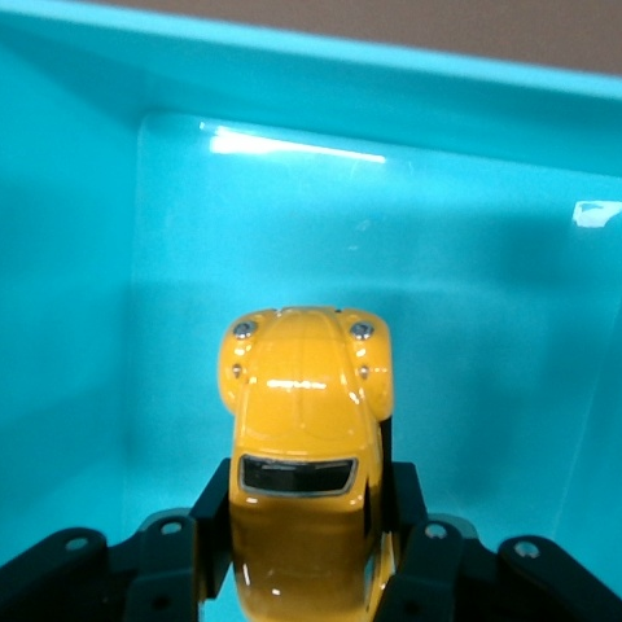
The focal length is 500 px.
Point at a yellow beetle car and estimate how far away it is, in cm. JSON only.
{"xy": [306, 376], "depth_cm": 12.8}
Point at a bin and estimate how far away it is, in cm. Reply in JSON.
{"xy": [150, 178], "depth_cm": 22.3}
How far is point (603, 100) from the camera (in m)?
0.120
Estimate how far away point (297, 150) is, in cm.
21.7
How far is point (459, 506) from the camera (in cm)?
25.0
